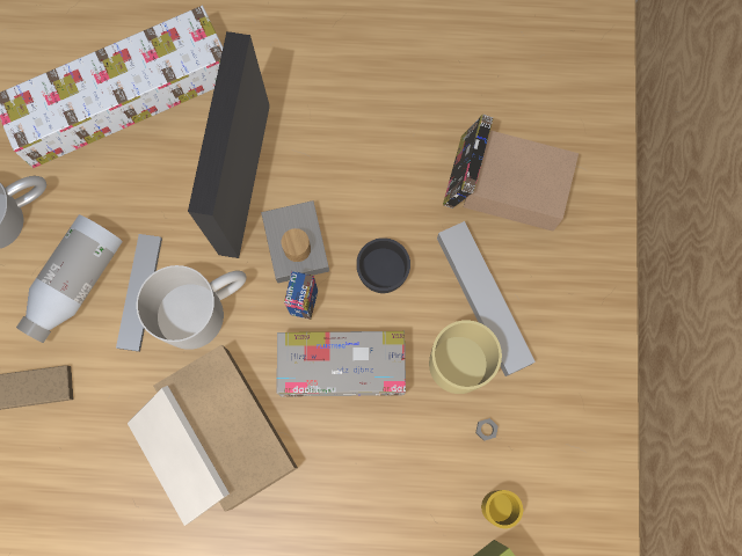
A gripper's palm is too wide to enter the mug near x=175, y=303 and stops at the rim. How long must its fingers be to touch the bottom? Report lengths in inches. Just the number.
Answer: 2.8
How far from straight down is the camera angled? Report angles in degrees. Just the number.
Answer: 12
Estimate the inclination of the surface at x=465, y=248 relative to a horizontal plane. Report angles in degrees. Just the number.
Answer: 0
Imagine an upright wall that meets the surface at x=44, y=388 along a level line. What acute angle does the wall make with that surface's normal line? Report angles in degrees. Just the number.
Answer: 0
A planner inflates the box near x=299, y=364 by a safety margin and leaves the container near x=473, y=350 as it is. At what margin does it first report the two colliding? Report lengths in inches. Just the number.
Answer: 0.9
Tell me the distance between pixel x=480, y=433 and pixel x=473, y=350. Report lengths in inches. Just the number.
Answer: 3.3
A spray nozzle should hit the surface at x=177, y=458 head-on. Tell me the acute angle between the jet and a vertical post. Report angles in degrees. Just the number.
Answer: 49
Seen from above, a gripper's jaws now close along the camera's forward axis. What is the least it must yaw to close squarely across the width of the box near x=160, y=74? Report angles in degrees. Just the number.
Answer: 26
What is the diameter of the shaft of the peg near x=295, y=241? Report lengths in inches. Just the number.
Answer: 1.1
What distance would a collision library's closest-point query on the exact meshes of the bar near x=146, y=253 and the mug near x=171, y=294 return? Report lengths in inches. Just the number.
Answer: 0.4
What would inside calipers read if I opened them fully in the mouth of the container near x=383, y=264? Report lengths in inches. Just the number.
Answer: 1.9
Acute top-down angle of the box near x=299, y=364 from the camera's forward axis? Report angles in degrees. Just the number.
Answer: 89
